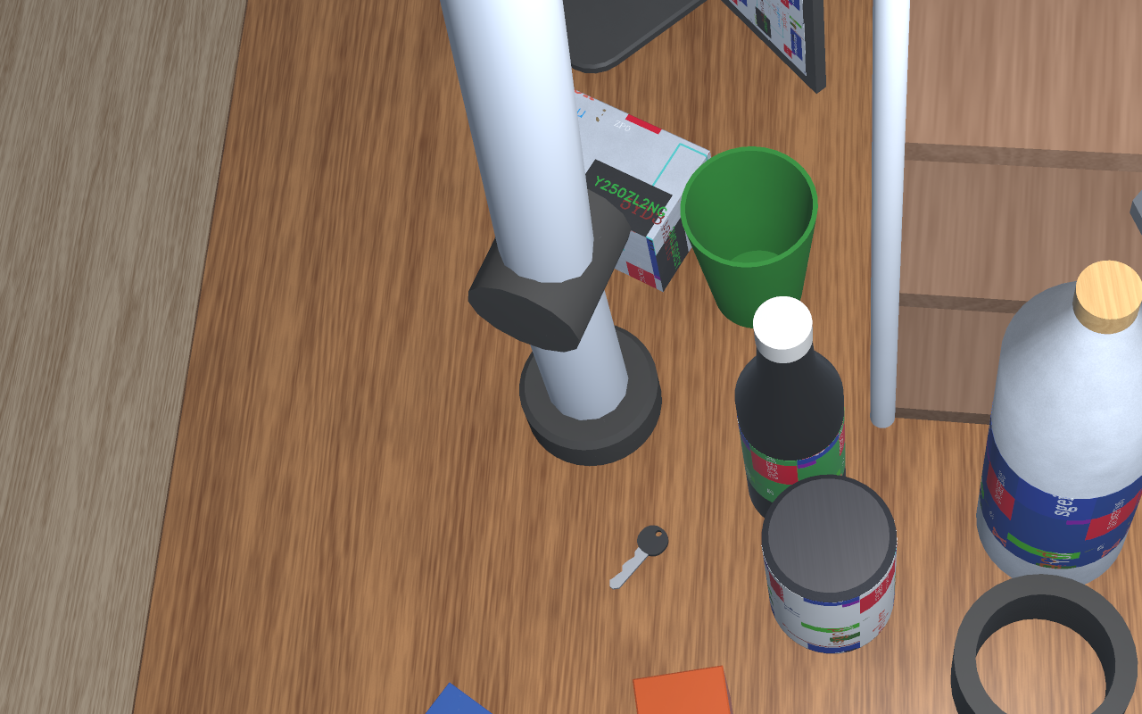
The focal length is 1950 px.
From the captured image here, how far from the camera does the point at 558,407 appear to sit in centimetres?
119.9

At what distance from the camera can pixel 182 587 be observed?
122.9 cm

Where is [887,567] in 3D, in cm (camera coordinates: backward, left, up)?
(-106.2, -17.2, -11.4)

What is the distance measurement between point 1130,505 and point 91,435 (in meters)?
1.425

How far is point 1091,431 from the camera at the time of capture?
940mm

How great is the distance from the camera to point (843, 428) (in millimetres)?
1104

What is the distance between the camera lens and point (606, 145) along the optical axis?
1235 millimetres

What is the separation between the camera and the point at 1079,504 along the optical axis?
1.021m

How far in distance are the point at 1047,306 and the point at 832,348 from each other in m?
0.302

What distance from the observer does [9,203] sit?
234.8 centimetres

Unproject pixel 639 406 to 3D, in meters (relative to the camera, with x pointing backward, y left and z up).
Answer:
(-1.200, -0.042, -0.030)

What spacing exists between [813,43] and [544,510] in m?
0.330

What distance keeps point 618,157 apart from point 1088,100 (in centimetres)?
38.5

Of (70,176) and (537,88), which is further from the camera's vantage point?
(70,176)

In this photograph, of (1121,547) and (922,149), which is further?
(1121,547)

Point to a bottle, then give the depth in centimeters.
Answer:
(1066, 429), 94.3 centimeters

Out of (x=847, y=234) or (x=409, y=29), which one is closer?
(x=847, y=234)

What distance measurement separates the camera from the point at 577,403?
1178mm
